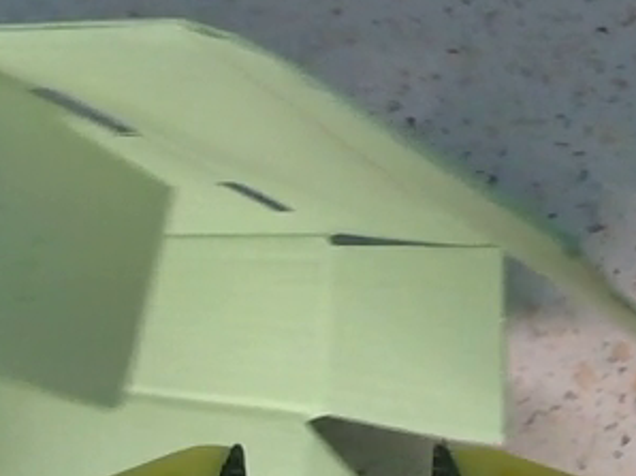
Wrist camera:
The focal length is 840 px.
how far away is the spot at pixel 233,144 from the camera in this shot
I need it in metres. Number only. 0.117
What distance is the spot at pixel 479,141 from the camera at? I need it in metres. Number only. 0.188
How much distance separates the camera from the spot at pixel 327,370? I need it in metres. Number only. 0.178
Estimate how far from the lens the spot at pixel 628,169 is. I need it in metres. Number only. 0.174
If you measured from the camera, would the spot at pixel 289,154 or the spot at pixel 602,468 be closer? spot at pixel 289,154
